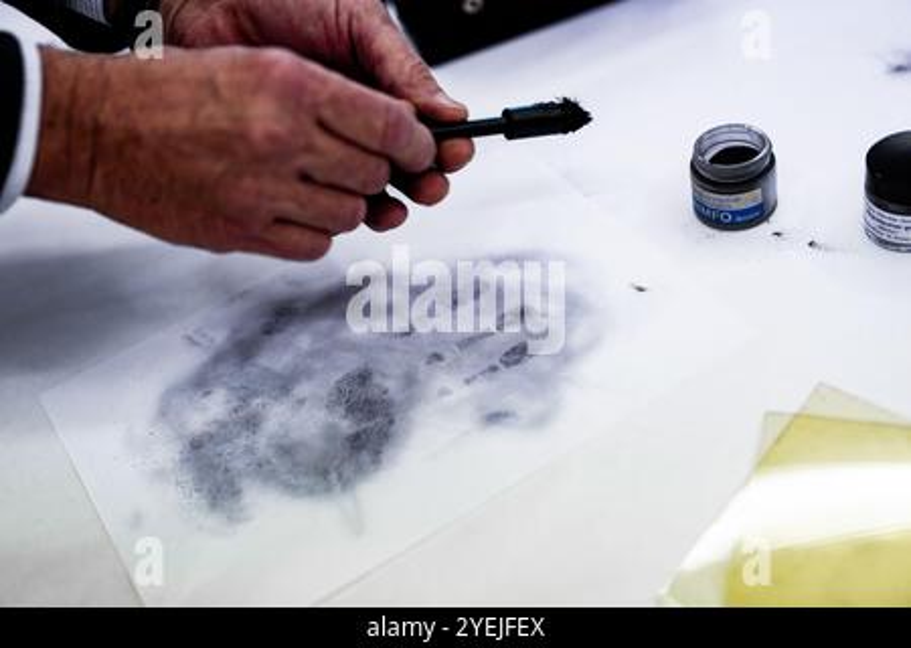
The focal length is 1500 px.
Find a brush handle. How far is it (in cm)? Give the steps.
Location: (468, 130)
Edge pixels: (432, 132), (505, 126)
Span in the image = √((505 - 432)² + (132 - 126)²) = 73 px
Actual span ≈ 3.0 cm
Distance from the camera = focal length × actual span / span in the image = 1500 × 3.0 / 73 = 61.6 cm
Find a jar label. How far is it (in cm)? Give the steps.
Location: (729, 205)
Edge pixels: (693, 203), (764, 209)
Span in the image = √((764 - 693)² + (209 - 203)²) = 71 px
Actual span ≈ 3.0 cm
Distance from the camera = focal length × actual span / span in the image = 1500 × 3.0 / 71 = 63.4 cm
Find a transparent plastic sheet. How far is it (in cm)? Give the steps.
Location: (298, 363)
Edge pixels: (98, 509), (681, 278)
Span in the image = √((681 - 98)² + (509 - 278)²) = 627 px
Actual span ≈ 25.0 cm
Distance from the camera = focal length × actual span / span in the image = 1500 × 25.0 / 627 = 59.8 cm
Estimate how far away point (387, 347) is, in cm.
62.0
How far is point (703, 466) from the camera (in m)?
0.560
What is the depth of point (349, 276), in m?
0.656
